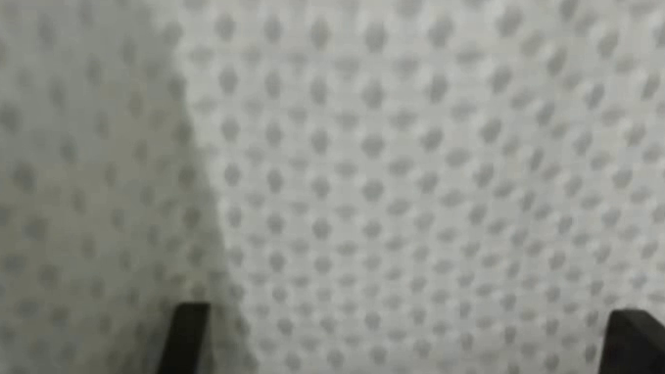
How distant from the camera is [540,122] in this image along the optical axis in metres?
0.158

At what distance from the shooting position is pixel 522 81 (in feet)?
0.503

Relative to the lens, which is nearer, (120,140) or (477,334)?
(120,140)

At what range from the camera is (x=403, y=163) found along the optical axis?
158 mm

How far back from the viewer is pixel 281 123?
0.507ft

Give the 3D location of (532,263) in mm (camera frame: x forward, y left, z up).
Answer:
(171, -46, -18)

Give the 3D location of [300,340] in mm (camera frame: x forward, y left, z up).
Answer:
(171, 8, -37)

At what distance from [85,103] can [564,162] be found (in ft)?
0.335

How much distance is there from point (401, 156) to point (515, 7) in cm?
3.7

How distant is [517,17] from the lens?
0.148 metres

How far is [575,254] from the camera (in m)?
0.172

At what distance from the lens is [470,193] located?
160 mm

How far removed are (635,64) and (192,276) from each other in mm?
105

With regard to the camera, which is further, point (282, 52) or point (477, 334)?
point (477, 334)

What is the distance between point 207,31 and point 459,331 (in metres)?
0.090

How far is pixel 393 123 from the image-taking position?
0.507 feet

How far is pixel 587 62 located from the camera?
0.156 metres

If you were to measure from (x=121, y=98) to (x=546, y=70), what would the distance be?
86 mm

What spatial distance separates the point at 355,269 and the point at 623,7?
0.254ft

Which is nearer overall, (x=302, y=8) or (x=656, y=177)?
(x=302, y=8)

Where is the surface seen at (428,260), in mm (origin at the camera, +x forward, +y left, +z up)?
(165, -22, -17)
